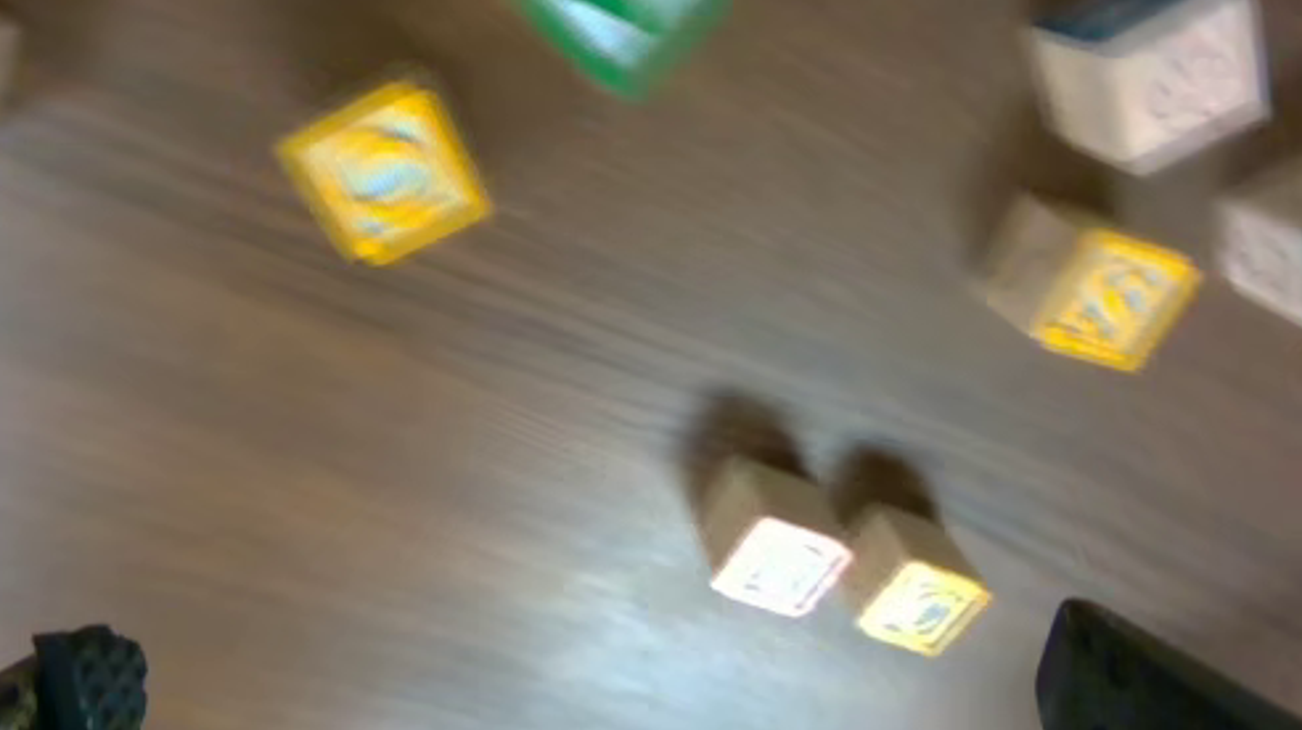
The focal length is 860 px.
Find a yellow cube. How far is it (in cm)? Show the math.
Pixel: (379, 165)
Edges: (349, 106), (419, 246)
Size in the image = √((419 − 349)² + (246 − 106)²) = 157 px
Physical size ≈ 3.3 cm
Distance = focal length × physical size / size in the image = 860 × 3.3 / 157 = 18.1 cm
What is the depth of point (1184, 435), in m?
0.28
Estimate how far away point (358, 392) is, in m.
0.24
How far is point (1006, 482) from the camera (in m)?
0.28
